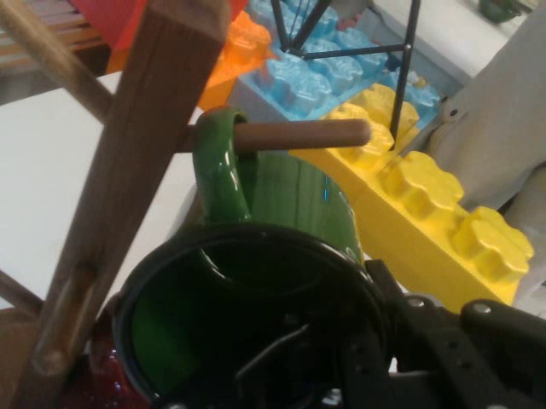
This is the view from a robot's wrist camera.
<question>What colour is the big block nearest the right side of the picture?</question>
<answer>Yellow.</answer>
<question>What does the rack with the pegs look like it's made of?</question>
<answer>It seems to be made of brown wood.</answer>
<question>What's the distance from my viewpoint to the wooden peg at (299, 134) (millimetres)?</question>
<answer>Approx. 164 millimeters</answer>
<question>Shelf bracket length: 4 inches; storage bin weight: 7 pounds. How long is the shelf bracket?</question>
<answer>4 inches.</answer>
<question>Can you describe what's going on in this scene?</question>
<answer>A glossy mug hangs by its handle from a peg on a rack, seen from close above with dark gripper parts at the bottom right. Behind it are large, brightly coloured toy-like blocks with bumpy tops, along with a thin black metal frame. A pale surface shows on the left, and greyish fabric is at the right.</answer>
